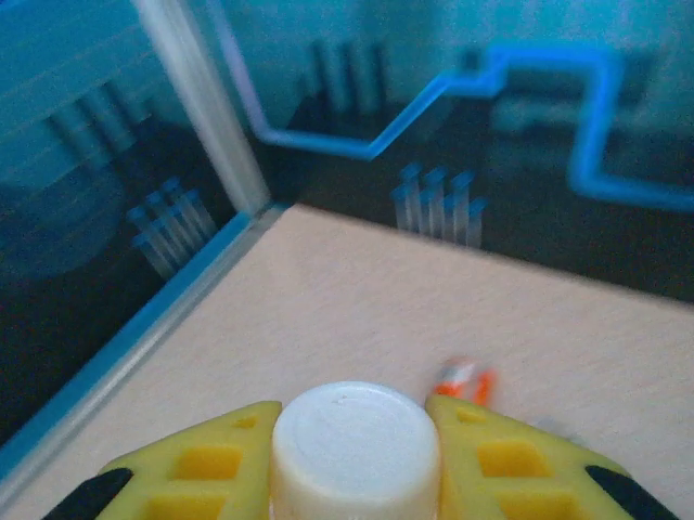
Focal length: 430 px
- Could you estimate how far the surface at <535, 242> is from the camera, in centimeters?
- 55 cm
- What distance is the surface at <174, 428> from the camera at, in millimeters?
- 528 mm
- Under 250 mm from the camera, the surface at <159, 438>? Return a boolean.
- false
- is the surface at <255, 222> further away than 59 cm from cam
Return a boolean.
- true
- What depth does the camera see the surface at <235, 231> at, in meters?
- 0.82 m
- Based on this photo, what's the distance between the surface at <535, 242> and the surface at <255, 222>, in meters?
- 0.51 m
